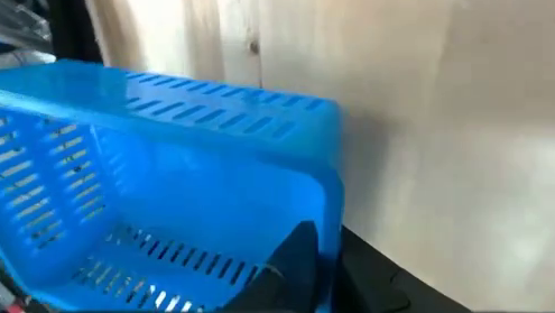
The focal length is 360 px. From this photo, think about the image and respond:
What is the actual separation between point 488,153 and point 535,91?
2.3 centimetres

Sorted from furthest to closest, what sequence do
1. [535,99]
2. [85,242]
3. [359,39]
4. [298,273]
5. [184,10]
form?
[85,242] > [184,10] > [359,39] > [535,99] > [298,273]

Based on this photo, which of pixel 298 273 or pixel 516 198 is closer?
pixel 298 273

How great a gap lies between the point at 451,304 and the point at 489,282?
9.4cm

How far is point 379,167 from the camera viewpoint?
0.14m

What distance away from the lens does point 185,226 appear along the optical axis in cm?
18.9

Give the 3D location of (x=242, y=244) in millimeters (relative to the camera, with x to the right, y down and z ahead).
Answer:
(-17, 43, 178)

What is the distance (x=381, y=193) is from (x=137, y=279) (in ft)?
0.40

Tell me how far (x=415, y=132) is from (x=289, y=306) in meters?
0.09

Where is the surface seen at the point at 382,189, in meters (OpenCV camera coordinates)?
(0.042, 0.013, 0.143)

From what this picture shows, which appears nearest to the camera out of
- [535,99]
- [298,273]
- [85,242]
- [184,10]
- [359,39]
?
[298,273]

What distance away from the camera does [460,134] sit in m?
0.12

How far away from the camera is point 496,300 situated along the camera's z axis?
13.4 cm

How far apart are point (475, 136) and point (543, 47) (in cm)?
3.0

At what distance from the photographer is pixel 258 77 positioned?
0.511 feet

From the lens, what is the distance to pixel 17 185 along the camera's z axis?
15.9cm

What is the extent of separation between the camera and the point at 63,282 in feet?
0.58

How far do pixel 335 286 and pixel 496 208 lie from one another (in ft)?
0.24

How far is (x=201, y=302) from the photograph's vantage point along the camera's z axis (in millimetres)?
165

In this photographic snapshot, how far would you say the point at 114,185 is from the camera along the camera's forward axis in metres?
0.20

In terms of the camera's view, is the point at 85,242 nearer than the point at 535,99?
No

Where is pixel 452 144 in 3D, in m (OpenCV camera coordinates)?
(0.058, -0.004, 0.118)

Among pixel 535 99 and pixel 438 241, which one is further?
pixel 438 241
